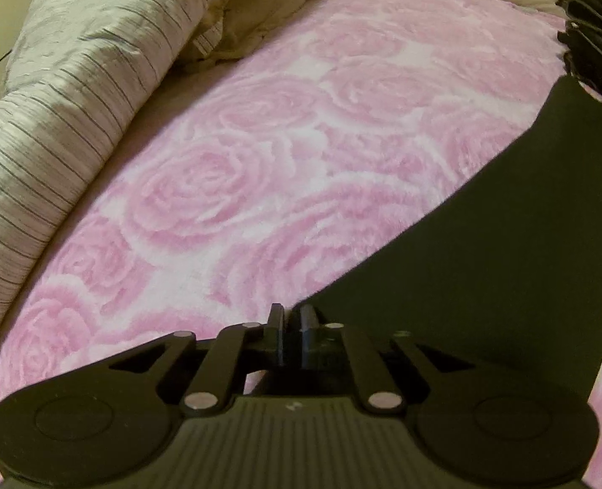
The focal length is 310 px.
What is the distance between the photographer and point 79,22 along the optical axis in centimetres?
18.1

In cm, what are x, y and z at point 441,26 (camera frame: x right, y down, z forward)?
(19.1, -29.7, 31.6)

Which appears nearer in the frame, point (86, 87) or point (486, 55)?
point (86, 87)

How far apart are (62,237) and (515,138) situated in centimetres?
38.9

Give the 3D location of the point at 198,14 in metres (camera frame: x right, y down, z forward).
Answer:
(-0.105, -0.235, 0.244)

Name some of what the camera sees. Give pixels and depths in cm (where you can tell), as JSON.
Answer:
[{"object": "black garment", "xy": [510, 240]}, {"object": "beige pillow", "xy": [258, 17], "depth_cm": 34.6}, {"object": "rolled striped duvet", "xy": [47, 113], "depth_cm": 17.3}, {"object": "pink rose blanket", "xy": [236, 168], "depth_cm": 22.1}]

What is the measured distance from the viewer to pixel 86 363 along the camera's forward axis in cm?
15.1

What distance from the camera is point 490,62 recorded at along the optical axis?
10.24 inches

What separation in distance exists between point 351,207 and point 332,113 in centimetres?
9.9

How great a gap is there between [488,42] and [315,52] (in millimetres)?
227

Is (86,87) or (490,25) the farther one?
(490,25)

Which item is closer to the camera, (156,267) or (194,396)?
(194,396)

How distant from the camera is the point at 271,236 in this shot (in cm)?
18.6

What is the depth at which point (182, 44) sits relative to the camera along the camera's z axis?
0.825 ft

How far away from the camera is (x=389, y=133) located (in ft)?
0.721

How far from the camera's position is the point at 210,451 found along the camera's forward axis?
0.047 meters

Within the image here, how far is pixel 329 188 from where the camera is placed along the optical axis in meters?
0.199

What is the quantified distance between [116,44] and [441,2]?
19.20 inches
